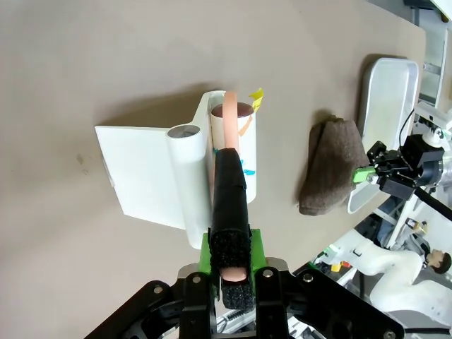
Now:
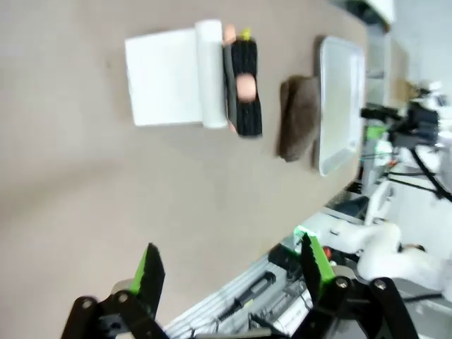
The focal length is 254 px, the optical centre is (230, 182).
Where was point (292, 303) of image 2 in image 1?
hidden
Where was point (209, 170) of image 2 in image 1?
hidden
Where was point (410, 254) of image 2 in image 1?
[423, 288]
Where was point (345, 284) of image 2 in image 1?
on the gripper
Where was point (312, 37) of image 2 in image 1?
[361, 57]
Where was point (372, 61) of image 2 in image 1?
[426, 48]
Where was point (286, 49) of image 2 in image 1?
[323, 82]
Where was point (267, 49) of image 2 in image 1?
[297, 87]
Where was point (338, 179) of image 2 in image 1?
[369, 202]
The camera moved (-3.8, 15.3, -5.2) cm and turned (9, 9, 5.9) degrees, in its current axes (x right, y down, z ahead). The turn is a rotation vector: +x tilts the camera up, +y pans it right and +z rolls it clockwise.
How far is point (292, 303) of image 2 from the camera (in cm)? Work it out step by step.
In image 1: hidden, so can't triangulate
Depth ~ 103.0 cm
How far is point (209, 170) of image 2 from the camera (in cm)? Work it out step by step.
In image 1: hidden, so can't triangulate
Depth ~ 39.1 cm
